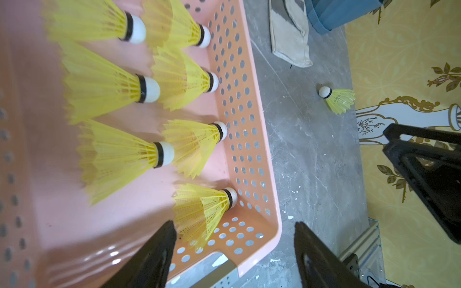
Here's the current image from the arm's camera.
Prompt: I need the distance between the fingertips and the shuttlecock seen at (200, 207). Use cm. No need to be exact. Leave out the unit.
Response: 9

